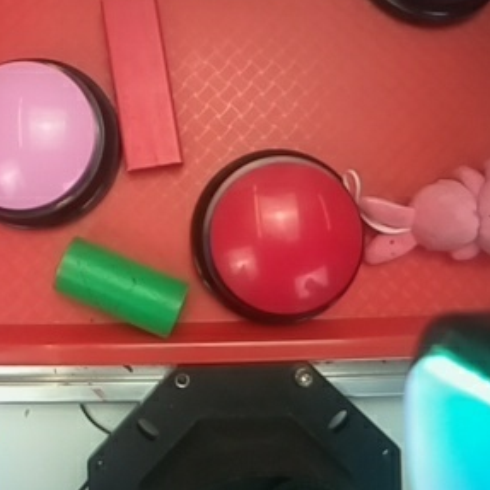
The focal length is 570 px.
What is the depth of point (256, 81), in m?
0.308
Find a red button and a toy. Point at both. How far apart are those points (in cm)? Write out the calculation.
Red button: at (282, 234), depth ≈ 26.3 cm
Toy: at (466, 215), depth ≈ 27.5 cm
Offset in the image plane ≈ 9.4 cm
Depth offset = 27.5 - 26.3 = 1.2 cm
Total distance = sqrt(offset in the image plane^2 + depth offset^2) = sqrt(9.4^2 + 1.2^2) = 9.5 cm
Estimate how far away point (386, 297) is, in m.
0.299
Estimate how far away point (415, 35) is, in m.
0.313
